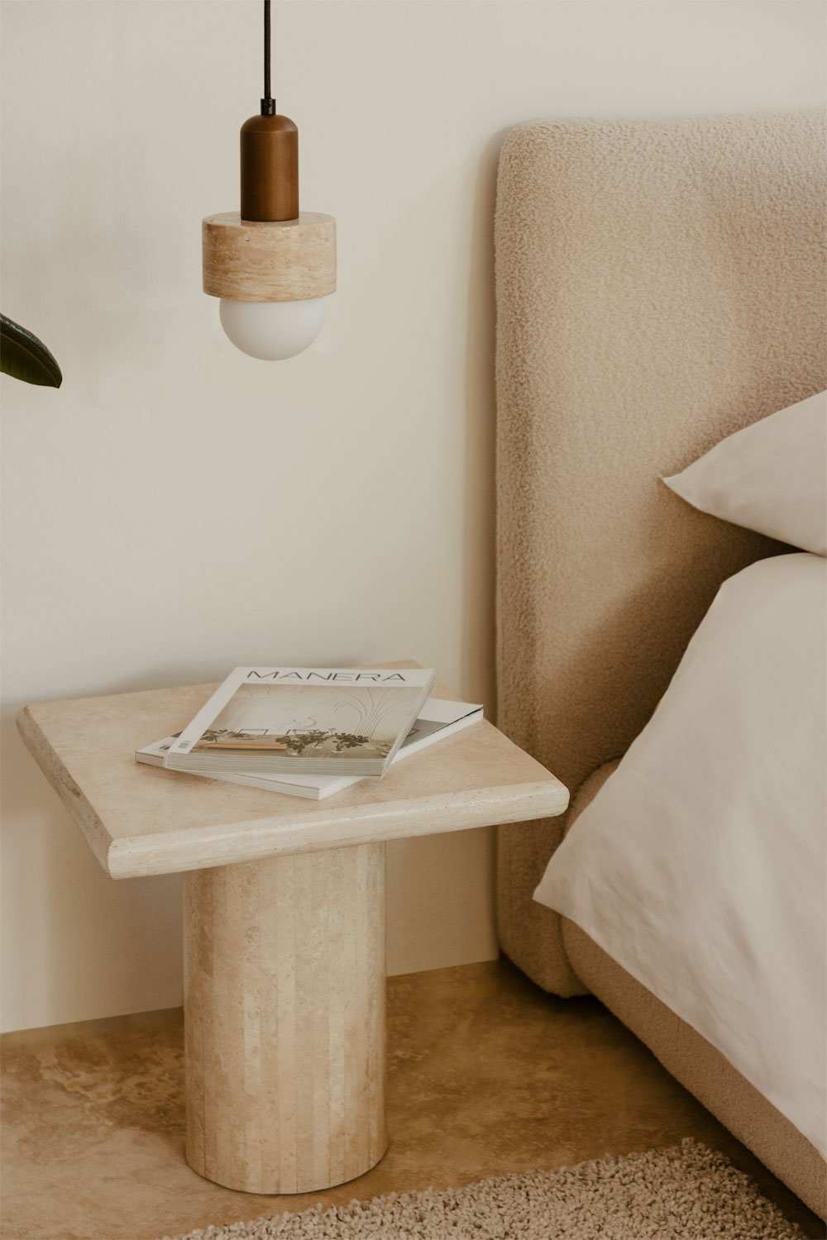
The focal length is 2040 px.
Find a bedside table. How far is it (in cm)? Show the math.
Location: (274, 920)
Edge pixels: (215, 686), (341, 1180)
Span in the image = sqrt((341 - 215)^2 + (1180 - 686)^2) = 510 px
True span ≈ 46.7 cm
Distance = focal length * true span / span in the image = 2040 * 46.7 / 510 = 186.8 cm
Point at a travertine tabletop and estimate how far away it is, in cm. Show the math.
Location: (260, 817)
Edge pixels: (47, 776), (564, 803)
Span in the image = sqrt((564 - 47)^2 + (803 - 776)^2) = 518 px
True span ≈ 44.8 cm
Distance = focal length * true span / span in the image = 2040 * 44.8 / 518 = 176.4 cm
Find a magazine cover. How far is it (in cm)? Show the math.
Location: (304, 719)
Edge pixels: (170, 749), (423, 702)
Span in the image = sqrt((423 - 170)^2 + (749 - 702)^2) = 257 px
True span ≈ 23.3 cm
Distance = focal length * true span / span in the image = 2040 * 23.3 / 257 = 184.9 cm
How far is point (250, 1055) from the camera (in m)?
1.87
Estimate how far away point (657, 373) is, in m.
2.08
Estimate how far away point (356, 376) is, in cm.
208.3
